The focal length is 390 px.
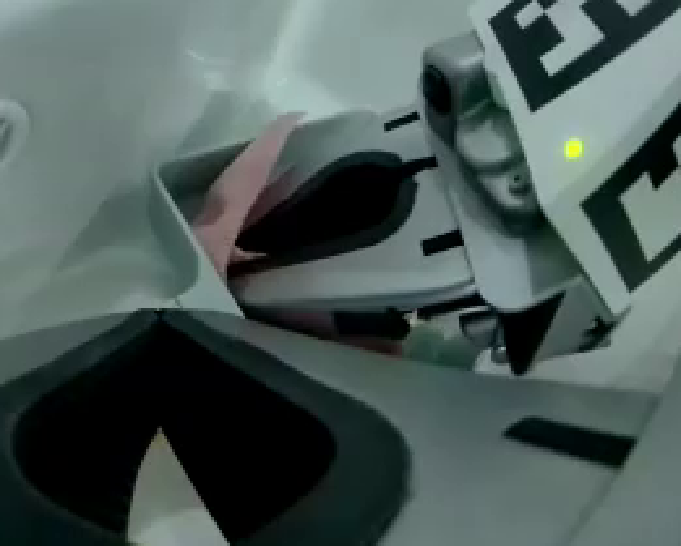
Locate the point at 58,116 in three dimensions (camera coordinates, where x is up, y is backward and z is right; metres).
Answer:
(0.041, -0.086, -0.078)

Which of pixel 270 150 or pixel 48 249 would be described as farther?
pixel 270 150

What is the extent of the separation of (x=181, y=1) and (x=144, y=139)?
0.06m

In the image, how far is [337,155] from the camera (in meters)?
0.17

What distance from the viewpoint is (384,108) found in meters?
0.30

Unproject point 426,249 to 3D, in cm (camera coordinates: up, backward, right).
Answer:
(0.7, -13.8, 2.7)

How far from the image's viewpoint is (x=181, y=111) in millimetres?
165

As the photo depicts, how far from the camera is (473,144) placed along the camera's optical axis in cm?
12.9

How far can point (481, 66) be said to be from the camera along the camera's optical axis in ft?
0.41

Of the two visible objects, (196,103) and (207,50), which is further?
(196,103)

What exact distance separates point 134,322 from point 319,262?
7.2cm

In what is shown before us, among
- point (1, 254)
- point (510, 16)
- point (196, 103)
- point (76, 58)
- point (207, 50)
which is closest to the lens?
point (76, 58)

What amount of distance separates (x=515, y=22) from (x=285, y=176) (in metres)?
0.11

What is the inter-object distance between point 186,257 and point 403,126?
0.11 meters

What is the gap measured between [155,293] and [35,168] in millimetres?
86

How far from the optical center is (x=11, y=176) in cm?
8.2

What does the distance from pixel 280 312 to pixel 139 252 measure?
72mm

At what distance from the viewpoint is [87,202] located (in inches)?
5.21

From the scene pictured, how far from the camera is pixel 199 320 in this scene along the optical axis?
0.348 ft

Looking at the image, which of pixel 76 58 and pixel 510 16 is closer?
pixel 76 58

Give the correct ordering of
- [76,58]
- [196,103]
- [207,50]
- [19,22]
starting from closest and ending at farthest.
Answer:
[19,22] → [76,58] → [207,50] → [196,103]

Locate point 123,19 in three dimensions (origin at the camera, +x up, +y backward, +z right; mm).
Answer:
(73, -87, -59)

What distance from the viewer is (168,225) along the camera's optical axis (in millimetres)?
158
